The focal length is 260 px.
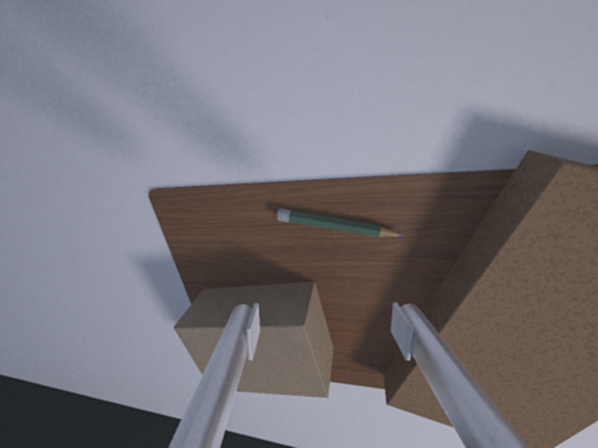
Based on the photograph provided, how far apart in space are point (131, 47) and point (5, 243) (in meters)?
0.296

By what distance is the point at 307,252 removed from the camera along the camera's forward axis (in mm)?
211

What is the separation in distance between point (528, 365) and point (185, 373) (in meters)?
0.368

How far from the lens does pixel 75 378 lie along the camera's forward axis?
1.390 feet

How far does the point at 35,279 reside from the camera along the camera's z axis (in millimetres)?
315

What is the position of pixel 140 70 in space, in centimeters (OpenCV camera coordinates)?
(-10.8, -10.5, 17.4)

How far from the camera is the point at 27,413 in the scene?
2.026ft

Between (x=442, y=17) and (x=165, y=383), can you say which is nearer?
(x=442, y=17)

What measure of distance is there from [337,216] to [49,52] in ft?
0.780

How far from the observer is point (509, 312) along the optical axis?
16.3 cm

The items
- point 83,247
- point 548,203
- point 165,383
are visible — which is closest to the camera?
point 548,203

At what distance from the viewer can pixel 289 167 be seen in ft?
0.601

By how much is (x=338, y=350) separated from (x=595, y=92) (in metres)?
0.258

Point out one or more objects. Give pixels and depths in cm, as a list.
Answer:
- pencil [334,223]: 18.4 cm
- box [281,339]: 19.1 cm

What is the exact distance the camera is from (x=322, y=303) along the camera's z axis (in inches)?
9.16

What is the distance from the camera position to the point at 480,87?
0.140 m

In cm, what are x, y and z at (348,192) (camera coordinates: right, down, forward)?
(3.5, -2.2, 18.0)

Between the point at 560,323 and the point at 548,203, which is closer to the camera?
the point at 548,203
